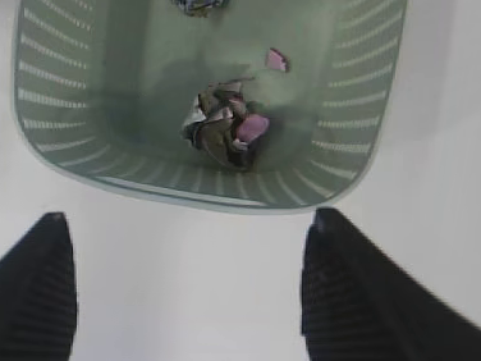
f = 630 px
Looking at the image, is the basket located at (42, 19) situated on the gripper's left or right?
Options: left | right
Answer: left
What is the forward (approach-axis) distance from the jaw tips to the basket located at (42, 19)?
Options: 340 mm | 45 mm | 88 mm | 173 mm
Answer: 173 mm
